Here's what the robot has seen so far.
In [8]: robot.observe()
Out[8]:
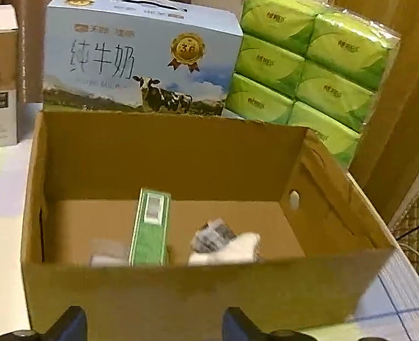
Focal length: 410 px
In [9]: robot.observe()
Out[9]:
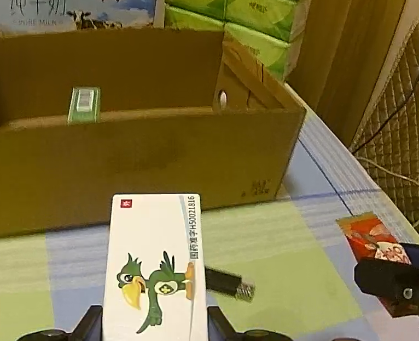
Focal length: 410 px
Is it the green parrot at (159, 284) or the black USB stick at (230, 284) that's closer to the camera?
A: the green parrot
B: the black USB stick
A
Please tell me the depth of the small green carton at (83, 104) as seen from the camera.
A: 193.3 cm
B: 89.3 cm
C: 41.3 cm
C
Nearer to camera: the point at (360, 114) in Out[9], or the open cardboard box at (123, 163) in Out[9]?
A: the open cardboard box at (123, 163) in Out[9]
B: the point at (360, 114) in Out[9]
A
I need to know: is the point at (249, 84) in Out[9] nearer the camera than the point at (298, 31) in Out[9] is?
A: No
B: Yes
B
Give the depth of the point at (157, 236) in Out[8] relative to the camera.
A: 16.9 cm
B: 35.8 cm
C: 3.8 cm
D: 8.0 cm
B
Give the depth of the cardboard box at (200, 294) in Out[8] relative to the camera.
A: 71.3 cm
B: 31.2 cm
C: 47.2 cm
B
